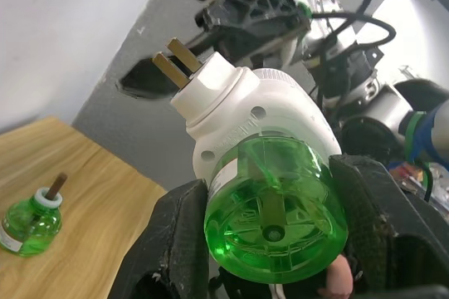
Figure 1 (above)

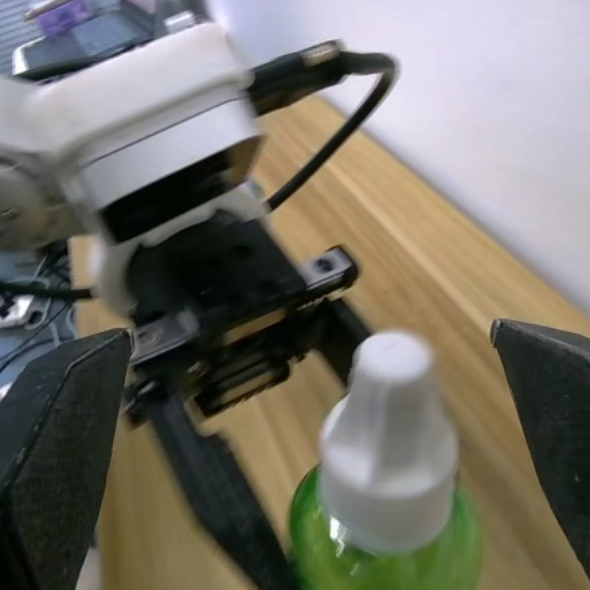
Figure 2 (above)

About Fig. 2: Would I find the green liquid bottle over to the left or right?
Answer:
right
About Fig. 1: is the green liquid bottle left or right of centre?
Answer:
left
